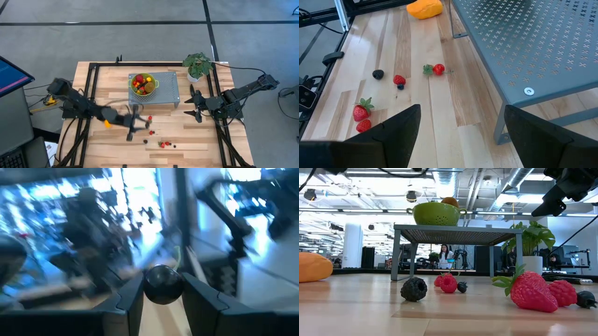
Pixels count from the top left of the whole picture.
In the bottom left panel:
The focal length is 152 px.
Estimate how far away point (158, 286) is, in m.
0.096
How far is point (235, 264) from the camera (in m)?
0.643
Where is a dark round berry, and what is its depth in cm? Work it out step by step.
Position in the image: (162, 284)
Endpoints: (163, 264), (163, 304)
Span in the image = 304 − 264 = 40 px
Actual span ≈ 2.6 cm
Depth = focal length × actual span / span in the image = 152 × 2.6 / 40 = 9.9 cm
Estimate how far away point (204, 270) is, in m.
0.633
